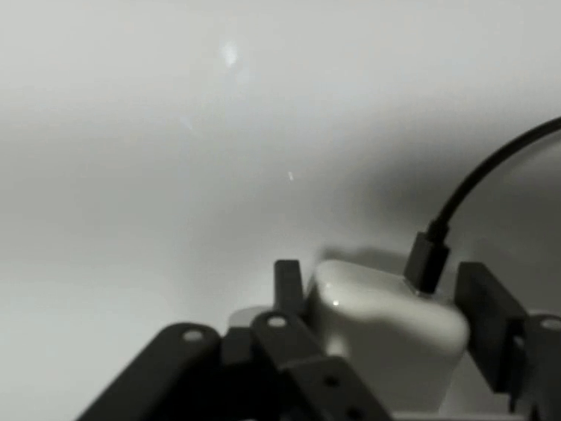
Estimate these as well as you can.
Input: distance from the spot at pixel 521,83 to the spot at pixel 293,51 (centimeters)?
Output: Just about 8.5 centimeters.
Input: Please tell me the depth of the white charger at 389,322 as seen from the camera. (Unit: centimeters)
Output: It's 14.9 centimeters away.
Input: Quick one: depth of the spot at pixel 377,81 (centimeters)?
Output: Around 19.9 centimeters.
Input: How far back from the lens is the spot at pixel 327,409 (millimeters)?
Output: About 87 millimeters.
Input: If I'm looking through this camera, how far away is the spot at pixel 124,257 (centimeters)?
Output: About 21.5 centimeters.
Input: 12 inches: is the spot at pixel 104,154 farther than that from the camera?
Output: no
